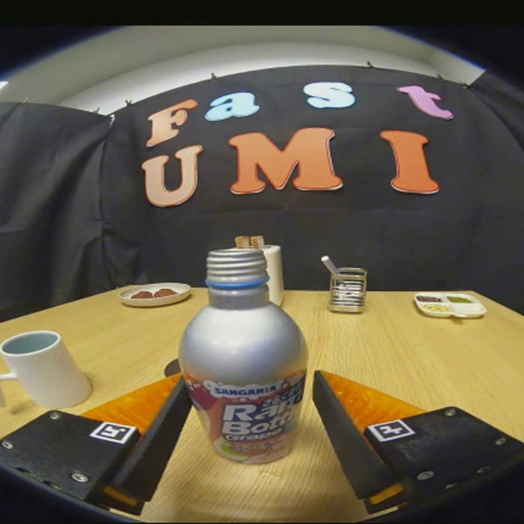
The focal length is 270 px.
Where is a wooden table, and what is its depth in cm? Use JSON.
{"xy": [449, 365], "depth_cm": 27.4}
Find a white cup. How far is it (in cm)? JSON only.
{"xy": [42, 370], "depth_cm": 21.0}
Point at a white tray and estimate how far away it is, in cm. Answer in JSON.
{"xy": [451, 305], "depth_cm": 49.6}
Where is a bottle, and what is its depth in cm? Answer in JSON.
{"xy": [242, 357], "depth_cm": 11.7}
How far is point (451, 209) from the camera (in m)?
0.645
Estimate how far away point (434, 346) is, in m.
0.338
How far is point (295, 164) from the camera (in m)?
0.794
